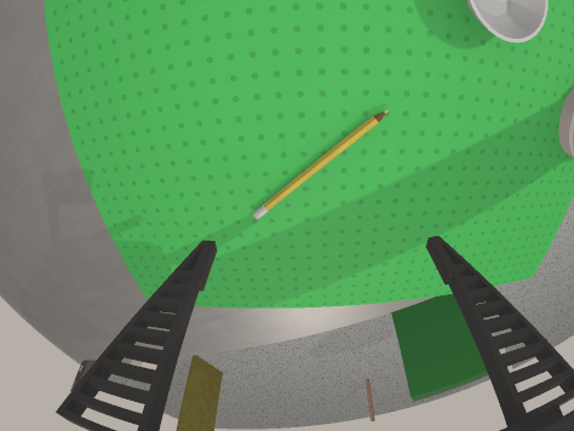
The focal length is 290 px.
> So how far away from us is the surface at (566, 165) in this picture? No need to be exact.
21 cm.
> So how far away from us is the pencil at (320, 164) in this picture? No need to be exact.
23 cm.
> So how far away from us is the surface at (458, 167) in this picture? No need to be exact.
23 cm.
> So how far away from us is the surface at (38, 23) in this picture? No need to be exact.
16 cm.
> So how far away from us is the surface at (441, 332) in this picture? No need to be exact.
117 cm.
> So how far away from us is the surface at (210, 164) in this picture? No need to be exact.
24 cm.
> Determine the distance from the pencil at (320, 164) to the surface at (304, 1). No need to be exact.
13 cm.
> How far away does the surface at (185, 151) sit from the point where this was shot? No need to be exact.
23 cm.
